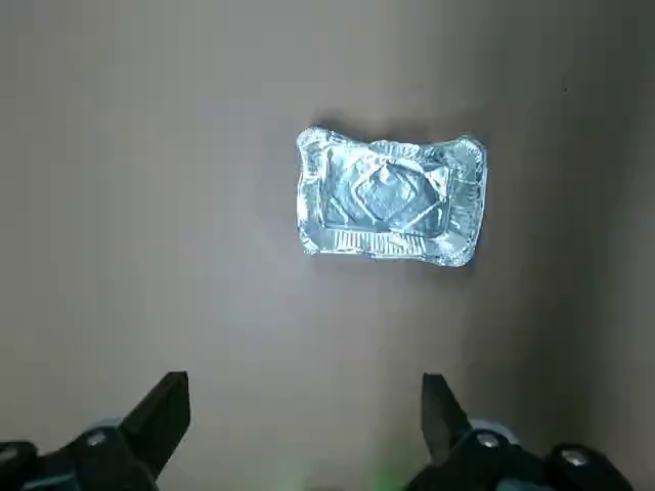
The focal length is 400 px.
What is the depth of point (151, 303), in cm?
59.5
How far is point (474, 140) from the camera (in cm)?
45.4
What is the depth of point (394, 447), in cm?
62.0
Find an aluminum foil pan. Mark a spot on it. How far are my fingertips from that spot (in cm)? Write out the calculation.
Where the fingertips would meet: pixel (308, 380), depth: about 15.6 cm
Aluminum foil pan: pixel (383, 199), depth: about 52.4 cm
Forward = object depth - fingertip depth = 52.4 - 15.6 = 36.8 cm
Right of the fingertips: about 7.9 cm
Down from the fingertips: about -11.8 cm
Total distance = sqrt(forward^2 + right^2 + down^2) = sqrt(36.8^2 + 7.9^2 + (-11.8)^2) = 39.4 cm
